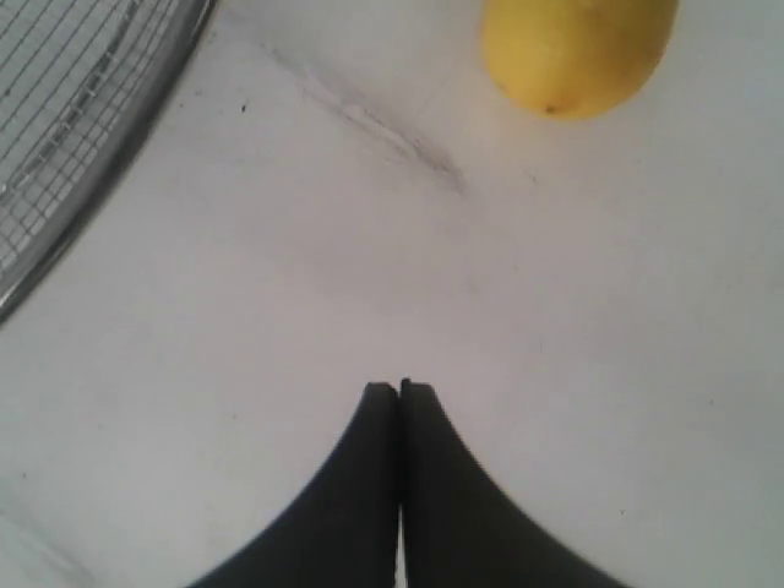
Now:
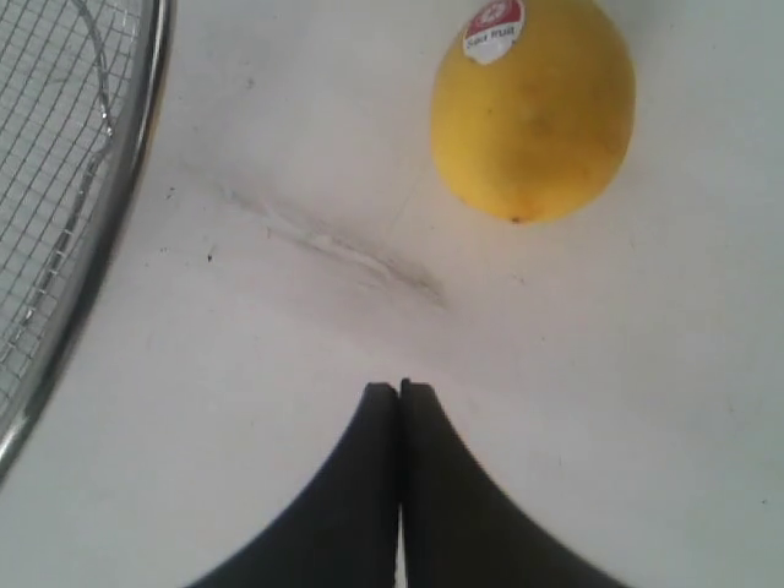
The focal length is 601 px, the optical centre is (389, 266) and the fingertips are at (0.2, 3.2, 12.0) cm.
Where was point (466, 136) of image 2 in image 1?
[523, 19]
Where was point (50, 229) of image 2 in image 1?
[91, 51]
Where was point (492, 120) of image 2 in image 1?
[553, 4]
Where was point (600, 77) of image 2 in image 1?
out of view
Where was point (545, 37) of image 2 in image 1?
out of view
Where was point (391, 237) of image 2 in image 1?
[421, 117]
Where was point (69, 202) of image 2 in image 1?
[113, 26]
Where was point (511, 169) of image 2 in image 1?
[560, 56]
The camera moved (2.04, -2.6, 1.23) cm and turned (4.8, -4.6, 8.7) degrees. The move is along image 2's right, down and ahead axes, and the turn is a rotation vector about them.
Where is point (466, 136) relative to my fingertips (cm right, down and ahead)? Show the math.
Match in image 1: (523, 19)
Lens distortion: small
With the camera's turn undone = (523, 19) rotated by (-4.8, 4.6, -8.7) degrees = (534, 51)
Shift in y = 51 − 136 = -85 px
Pixels from centre = 51 − 266 = -215 px
Depth = (focal length × move down − pixels from centre × move ahead) ÷ shift = (601 × (-2.6) − (-215) × 1.23) ÷ (-85) = (-1562.6 − (-264.45)) ÷ (-85) = -1298.15 ÷ (-85) = 15.3 cm
Right of the camera = (x − centre x) × depth ÷ focal length = (466 − 389) × 15.3 ÷ 601 = 2.0 cm
Down from the camera = (y − centre y) × depth ÷ focal length = (136 − 266) × 15.3 ÷ 601 = -3.3 cm
From the fingertips = (right, down, depth) − fingertips = (2.0, -3.3, 15.3) − (0.2, 3.2, 12.0) = (1.8, -6.5, 3.3) cm
Between the fingers? no
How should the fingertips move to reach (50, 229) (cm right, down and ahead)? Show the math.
Match in image 1: (91, 51)
Lens distortion: small
With the camera's turn undone = (91, 51) rotated by (-4.8, 4.6, -8.7) degrees = (131, 154)
Shift in x = 131 − 50 = 81 px
Pixels from centre = 131 − 389 = -258 px
Depth = (focal length × move right − pixels from centre × move ahead) ÷ shift = (601 × 2.04 − (-258) × 1.23) ÷ 81 = (1226.04 − (-317.34)) ÷ 81 = 1543.38 ÷ 81 = 19.1 cm
Right of the camera ≈ -10.6 cm
Down from the camera ≈ -1.2 cm
From the fingertips = (right, down, depth) − fingertips = (-10.6, -1.2, 19.1) − (0.2, 3.2, 12.0) = (-10.8, -4.4, 7.1) cm
Between the fingers? no
